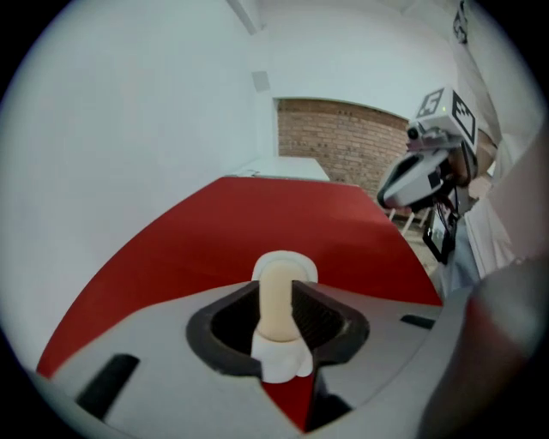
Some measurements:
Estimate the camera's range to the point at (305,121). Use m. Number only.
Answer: 1.342
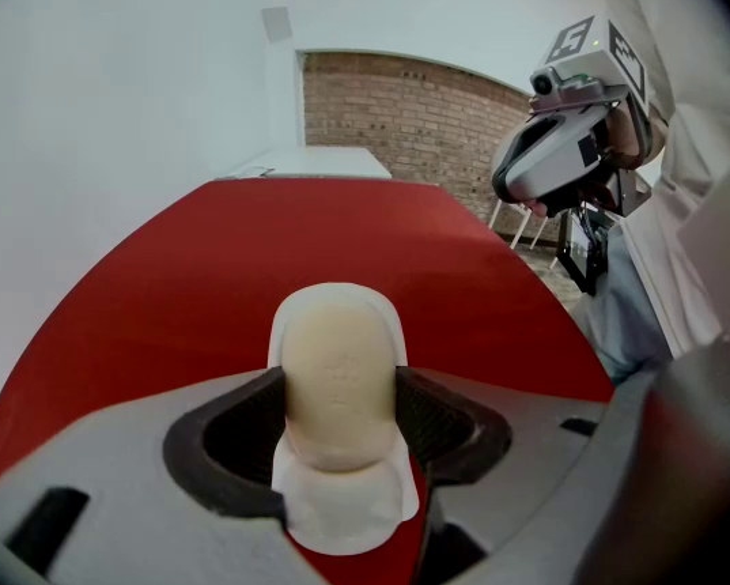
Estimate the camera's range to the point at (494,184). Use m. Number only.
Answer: 0.126
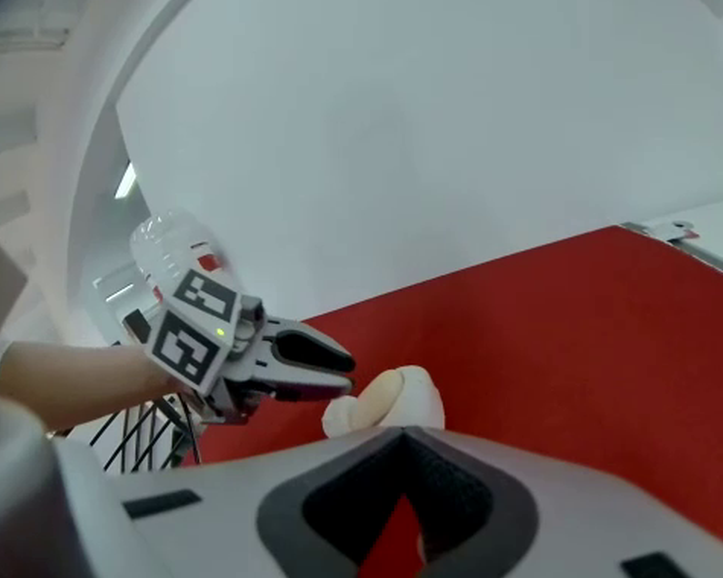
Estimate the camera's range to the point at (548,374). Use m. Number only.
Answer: 0.213
